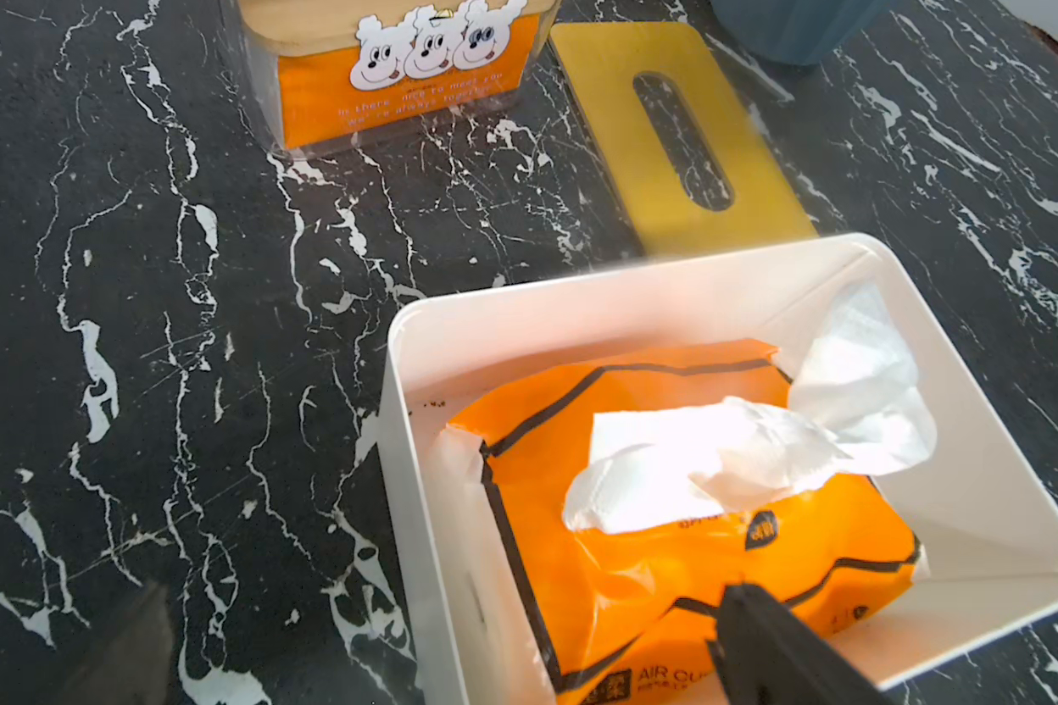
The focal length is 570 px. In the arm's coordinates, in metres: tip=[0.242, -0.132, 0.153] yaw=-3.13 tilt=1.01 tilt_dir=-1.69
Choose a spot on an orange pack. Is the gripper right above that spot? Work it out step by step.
Orange pack: at (619, 596)
Going straight down, the gripper lands at: (376, 632)
Gap right in the image ≈ 0.052 m
Gap up in the image ≈ 0.005 m
Image right, in the arm's axes = (cos(yaw), sin(yaw)) = (cos(-3.13), sin(-3.13)) = (-1.000, -0.012)
Image up, in the arm's axes = (-sin(yaw), cos(yaw)) = (0.012, -1.000)
Move = gap right × image right + gap up × image up = 0.052 × (-1.000, -0.012) + 0.005 × (0.012, -1.000) = (-0.052, -0.006) m
New position = tip + move = (0.242, -0.132) + (-0.052, -0.006) = (0.190, -0.138) m
Length of the move = √((-0.052)² + (-0.006)²) = 0.052 m
Lined up (within 0.02 m)? 0.052 ≥ 0.02, so no
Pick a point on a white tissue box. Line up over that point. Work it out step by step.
White tissue box: at (1009, 568)
Going straight down, the gripper lands at: (376, 632)
Gap right in the image ≈ 0.212 m
Gap up in the image ≈ 0.017 m
Image right, in the arm's axes = (cos(yaw), sin(yaw)) = (cos(-3.13), sin(-3.13)) = (-1.000, -0.012)
Image up, in the arm's axes = (-sin(yaw), cos(yaw)) = (0.012, -1.000)
Move = gap right × image right + gap up × image up = 0.212 × (-1.000, -0.012) + 0.017 × (0.012, -1.000) = (-0.212, -0.020) m
New position = tip + move = (0.242, -0.132) + (-0.212, -0.020) = (0.030, -0.152) m
Length of the move = √((-0.212)² + (-0.020)²) = 0.213 m
Lined up before moving (within 0.02 m)? 0.213 ≥ 0.02, so no
